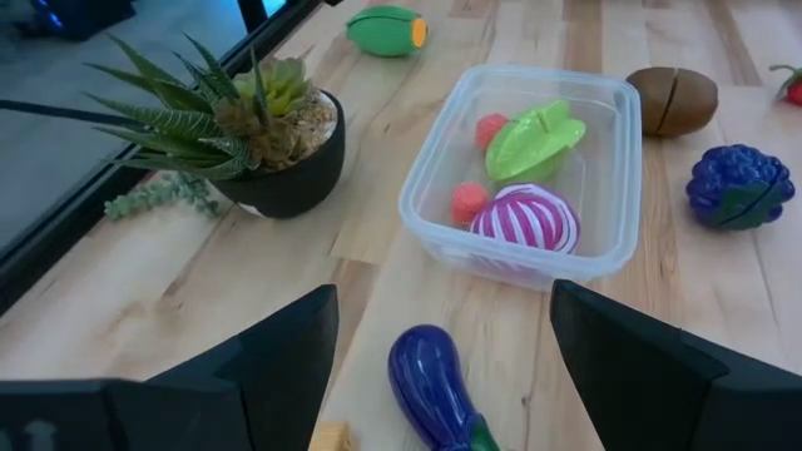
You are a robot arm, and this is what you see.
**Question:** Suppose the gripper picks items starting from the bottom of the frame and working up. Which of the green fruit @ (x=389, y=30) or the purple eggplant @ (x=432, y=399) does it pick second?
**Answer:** the green fruit

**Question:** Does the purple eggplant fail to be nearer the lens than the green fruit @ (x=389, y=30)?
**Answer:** no

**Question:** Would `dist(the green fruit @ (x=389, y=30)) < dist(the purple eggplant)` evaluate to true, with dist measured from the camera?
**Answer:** no

